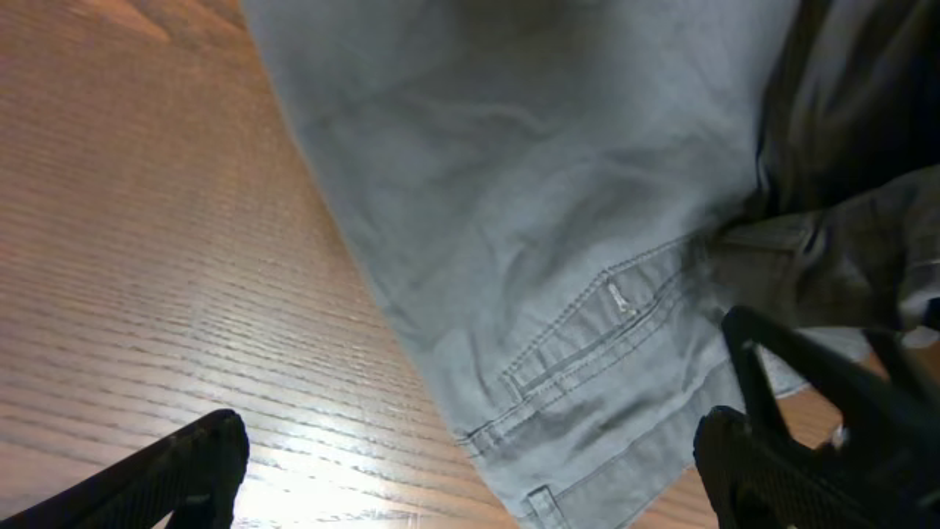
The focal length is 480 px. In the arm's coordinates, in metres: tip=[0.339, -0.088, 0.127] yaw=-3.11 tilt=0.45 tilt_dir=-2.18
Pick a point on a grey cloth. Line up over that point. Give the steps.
Grey cloth: at (526, 131)
Going straight down, the gripper lands at: (392, 308)
Error right in the image ≈ 0.065 m
Error up in the image ≈ 0.086 m
Image right, in the arm's axes = (cos(yaw), sin(yaw)) = (cos(-3.11), sin(-3.11)) = (-1.000, -0.032)
Image up, in the arm's axes = (-sin(yaw), cos(yaw)) = (0.032, -1.000)
Move = error right * image right + error up * image up = 0.065 * (-1.000, -0.032) + 0.086 * (0.032, -1.000) = (-0.062, -0.088) m
Goal = tip + move = (0.339, -0.088) + (-0.062, -0.088) = (0.277, -0.176) m
Distance to move = sqrt((-0.062)^2 + (-0.088)^2) = 0.108 m
Lined up to begin with (within 0.02 m)? 0.108 >= 0.02, so no
